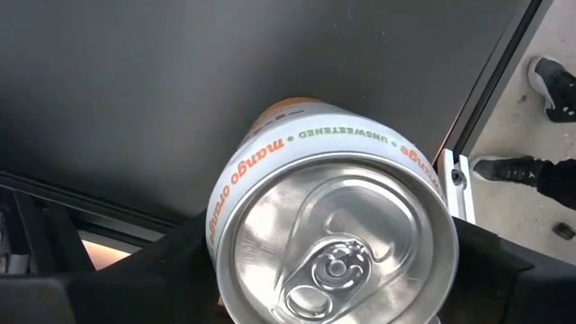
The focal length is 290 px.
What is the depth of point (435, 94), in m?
0.172
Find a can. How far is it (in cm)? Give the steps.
Location: (330, 230)
Endpoints: (208, 211), (446, 211)
Size in the image = 446 - 208 = 238 px
Physical size ≈ 5.8 cm
Distance from the camera = focal length × physical size / size in the image = 290 × 5.8 / 238 = 7.1 cm
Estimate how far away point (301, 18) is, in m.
0.157
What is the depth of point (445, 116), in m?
0.176
